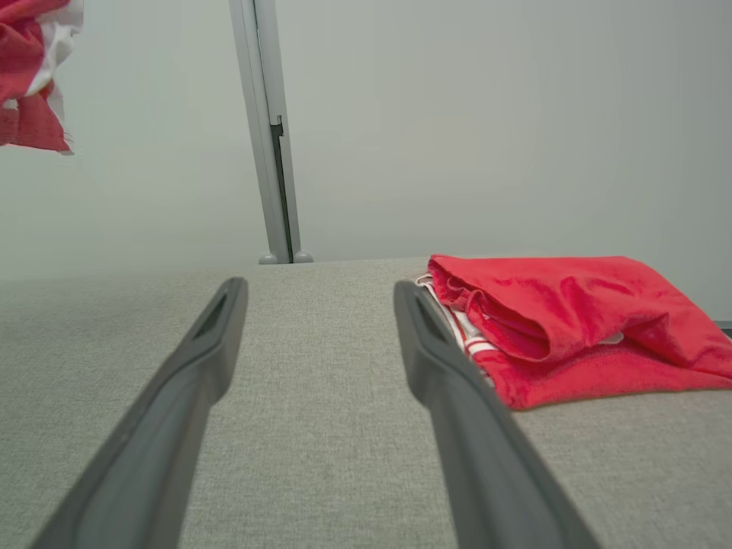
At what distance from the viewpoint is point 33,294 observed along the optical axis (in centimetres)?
39.0

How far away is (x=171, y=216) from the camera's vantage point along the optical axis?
26.85 inches

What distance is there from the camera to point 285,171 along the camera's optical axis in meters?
0.660

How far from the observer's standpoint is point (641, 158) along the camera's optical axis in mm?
671

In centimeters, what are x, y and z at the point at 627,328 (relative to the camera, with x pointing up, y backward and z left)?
(-3.8, -28.0, -18.4)

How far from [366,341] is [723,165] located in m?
0.761

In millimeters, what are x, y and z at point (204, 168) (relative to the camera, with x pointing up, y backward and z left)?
(192, -641, 291)

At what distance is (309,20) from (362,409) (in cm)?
56.8

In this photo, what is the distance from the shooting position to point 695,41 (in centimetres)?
58.2

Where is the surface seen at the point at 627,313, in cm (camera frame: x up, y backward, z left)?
(-2.6, -26.8, -17.6)

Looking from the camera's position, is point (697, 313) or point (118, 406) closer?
point (118, 406)

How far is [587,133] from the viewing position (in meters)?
0.649

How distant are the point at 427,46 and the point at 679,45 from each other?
381 millimetres

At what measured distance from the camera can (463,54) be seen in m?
0.583

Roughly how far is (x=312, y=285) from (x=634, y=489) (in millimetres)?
288

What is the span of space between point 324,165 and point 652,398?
1.805ft

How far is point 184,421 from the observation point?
0.063 meters

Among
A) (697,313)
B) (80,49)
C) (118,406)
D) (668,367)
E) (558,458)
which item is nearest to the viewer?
(558,458)

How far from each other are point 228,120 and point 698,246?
902mm

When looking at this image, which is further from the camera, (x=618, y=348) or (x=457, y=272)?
(x=457, y=272)

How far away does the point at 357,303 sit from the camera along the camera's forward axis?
0.354 m

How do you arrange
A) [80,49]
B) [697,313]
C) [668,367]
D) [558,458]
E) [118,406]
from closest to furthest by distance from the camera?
[558,458] → [118,406] → [668,367] → [697,313] → [80,49]

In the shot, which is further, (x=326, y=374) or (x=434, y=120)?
(x=434, y=120)
